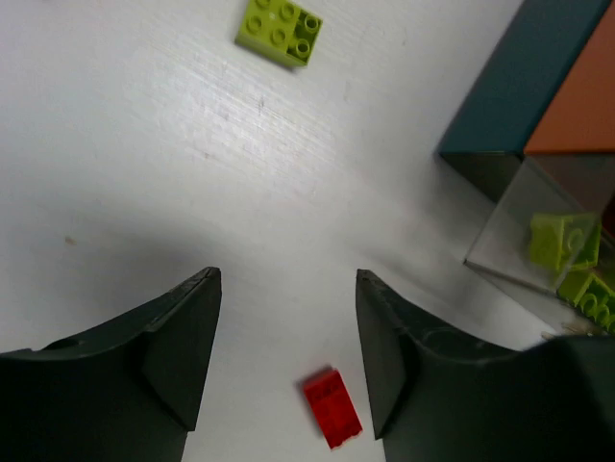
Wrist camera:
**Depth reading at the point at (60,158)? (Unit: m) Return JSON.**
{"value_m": 0.227}

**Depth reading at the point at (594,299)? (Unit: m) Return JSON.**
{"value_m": 0.242}

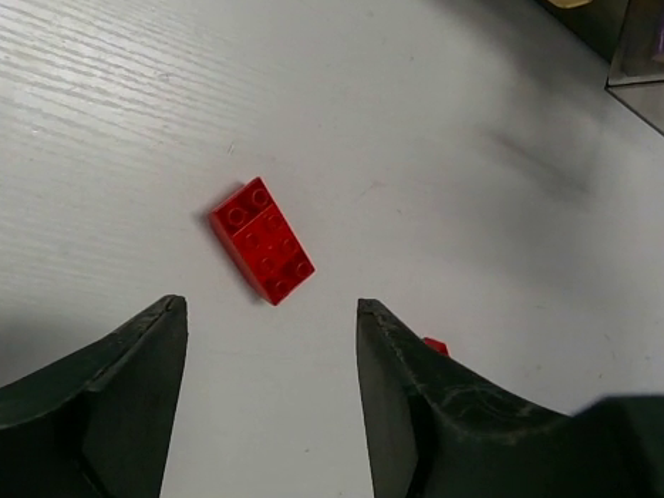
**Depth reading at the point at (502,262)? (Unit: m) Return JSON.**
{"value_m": 0.434}

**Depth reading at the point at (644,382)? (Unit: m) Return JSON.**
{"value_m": 0.588}

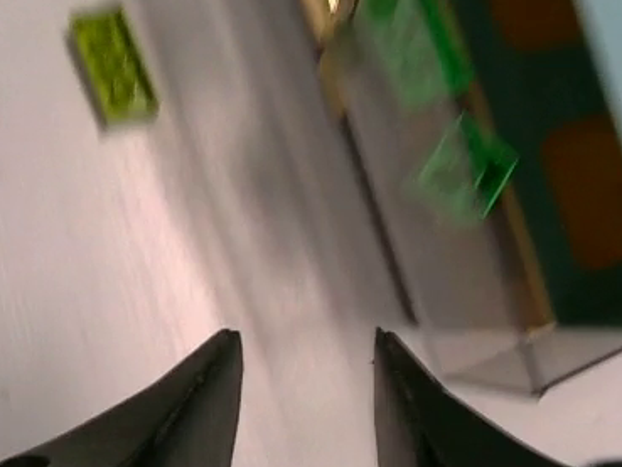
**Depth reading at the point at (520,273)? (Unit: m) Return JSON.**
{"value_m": 0.307}

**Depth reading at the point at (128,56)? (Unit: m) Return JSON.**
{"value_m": 0.402}

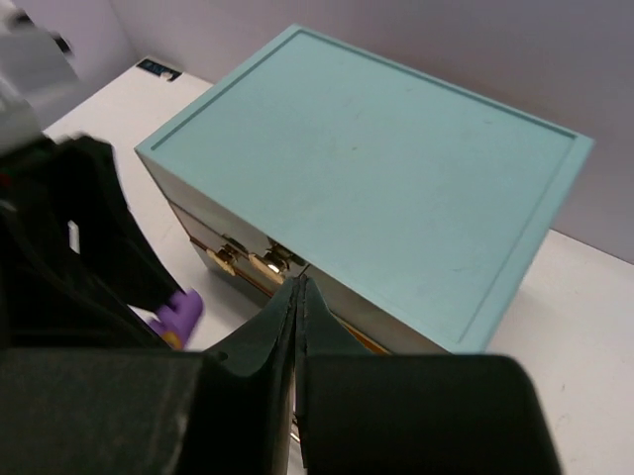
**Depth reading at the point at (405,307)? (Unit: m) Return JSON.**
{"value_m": 0.258}

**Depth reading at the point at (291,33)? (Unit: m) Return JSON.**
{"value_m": 0.427}

